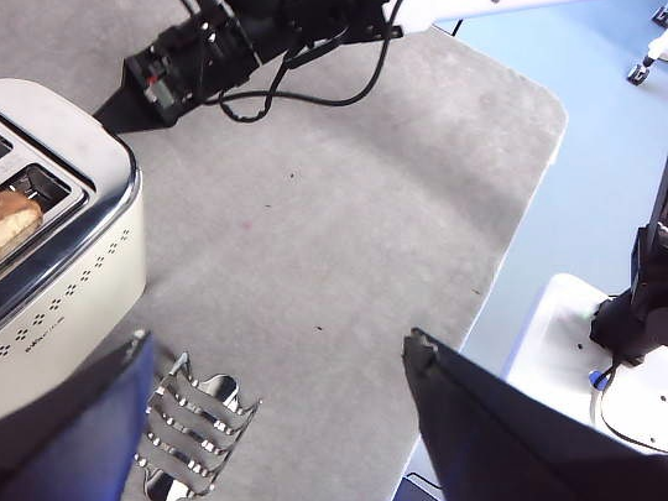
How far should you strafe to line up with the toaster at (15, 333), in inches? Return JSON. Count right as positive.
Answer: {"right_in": -6.4}
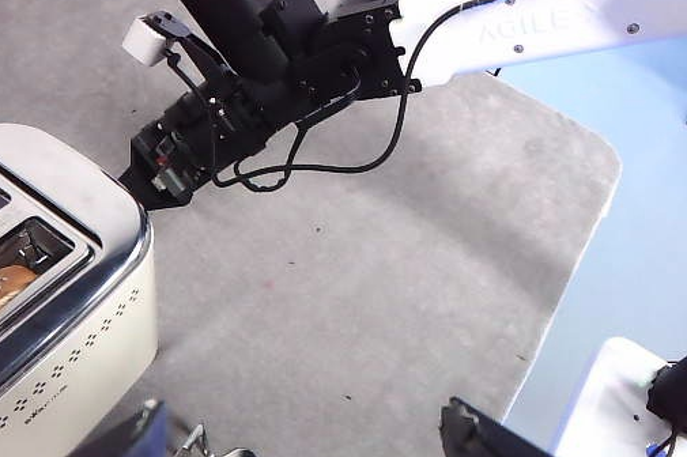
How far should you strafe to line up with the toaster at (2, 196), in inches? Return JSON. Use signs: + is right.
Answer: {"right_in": -7.5}
